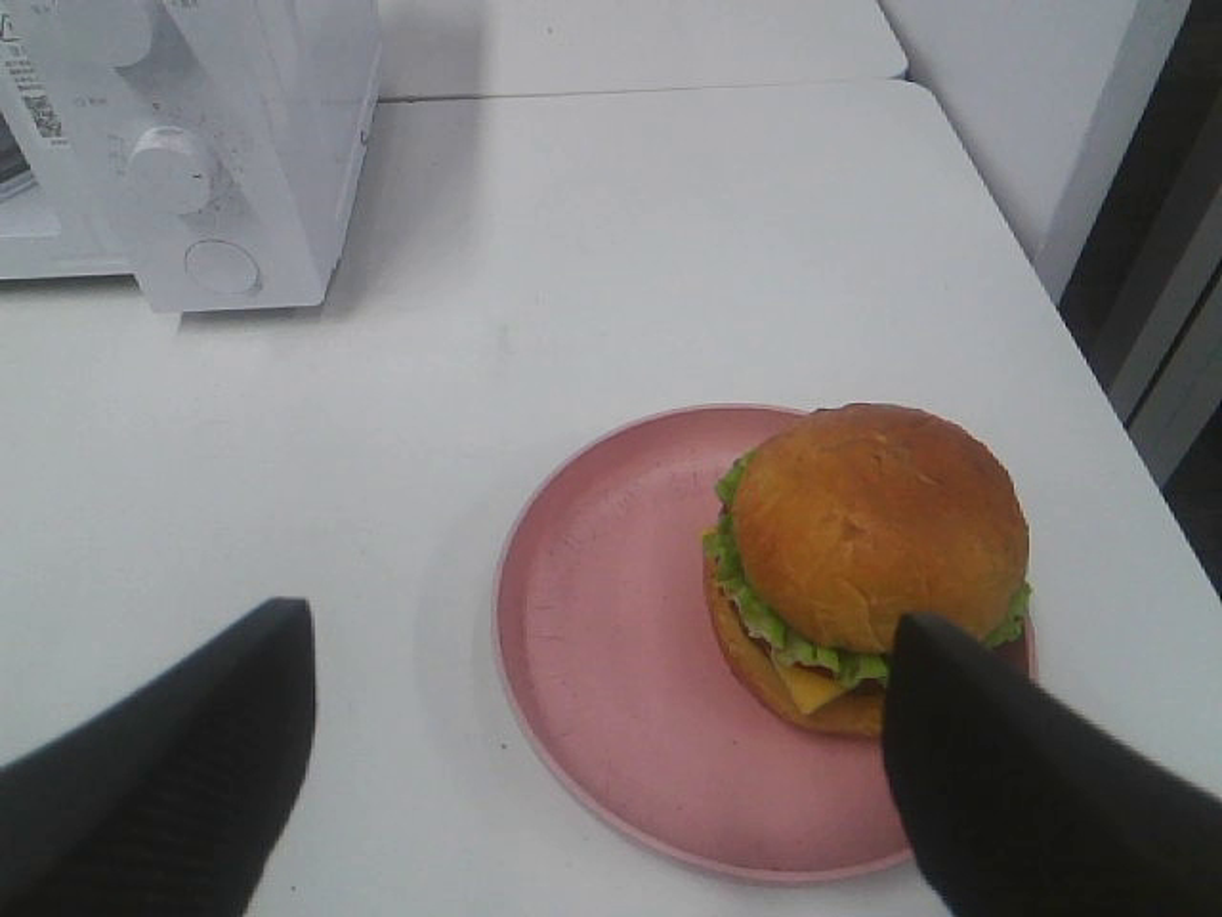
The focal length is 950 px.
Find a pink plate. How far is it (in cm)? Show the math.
Position in the image: (625, 696)
Opposite edges: (619, 432), (735, 873)
Apparent span = √((735 - 619)² + (873 - 432)²) = 456 px
Physical span ≈ 19.0 cm
Distance from the camera = focal length · physical span / apparent span = 950 · 19.0 / 456 = 39.6 cm
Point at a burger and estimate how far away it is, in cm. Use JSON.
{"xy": [871, 514], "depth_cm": 31.2}
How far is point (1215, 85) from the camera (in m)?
0.75
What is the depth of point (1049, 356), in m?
0.50
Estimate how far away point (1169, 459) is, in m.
1.01
